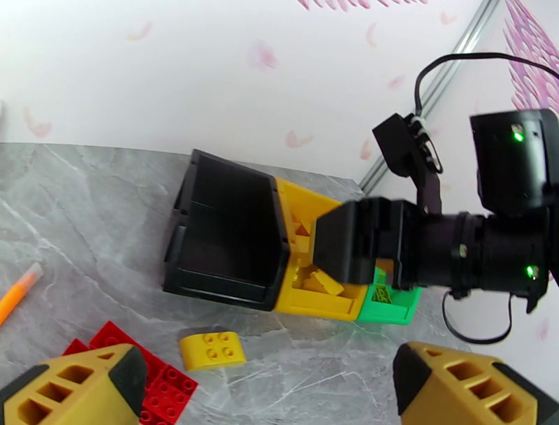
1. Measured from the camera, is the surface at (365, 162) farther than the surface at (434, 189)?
yes
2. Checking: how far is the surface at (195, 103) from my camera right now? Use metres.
0.425 metres
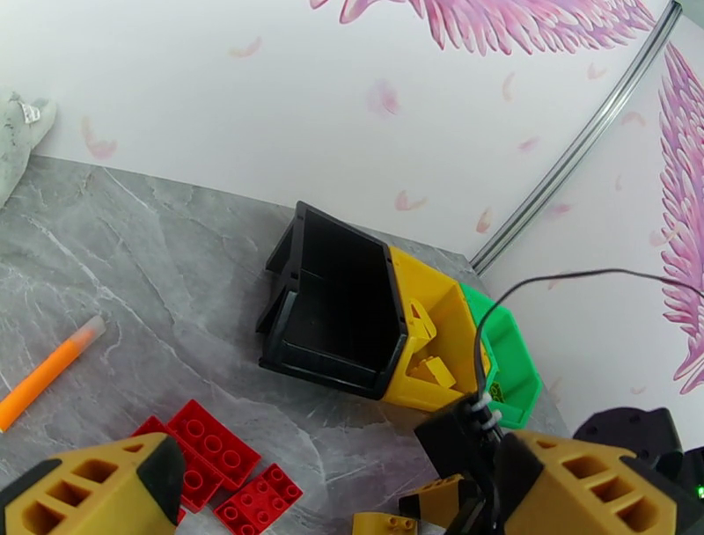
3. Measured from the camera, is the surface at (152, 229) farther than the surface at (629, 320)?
no
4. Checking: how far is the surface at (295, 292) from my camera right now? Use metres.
0.293 metres
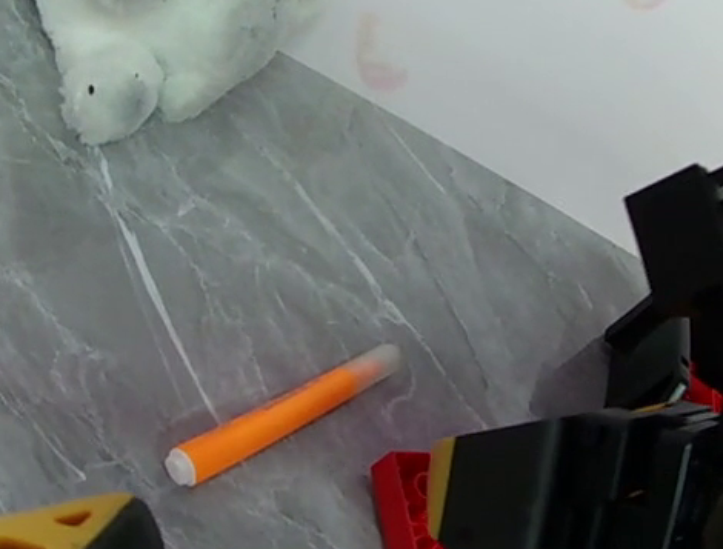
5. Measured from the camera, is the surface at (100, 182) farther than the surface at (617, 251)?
no
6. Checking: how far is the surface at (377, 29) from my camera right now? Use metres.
0.442 metres
